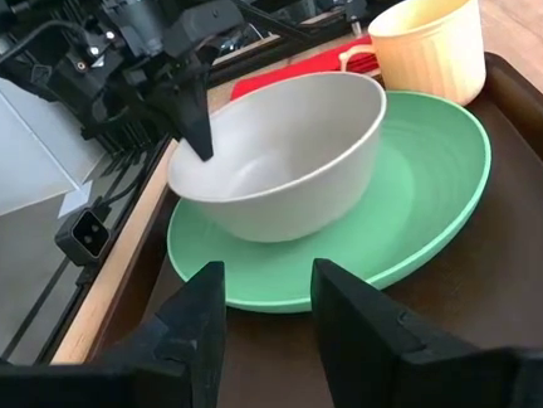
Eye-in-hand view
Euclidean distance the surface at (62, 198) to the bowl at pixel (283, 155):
306 cm
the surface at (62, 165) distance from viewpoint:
294 cm
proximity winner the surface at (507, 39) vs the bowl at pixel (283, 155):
the bowl at pixel (283, 155)
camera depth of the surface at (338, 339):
8 cm
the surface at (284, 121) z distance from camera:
38 cm
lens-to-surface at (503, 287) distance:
25 cm
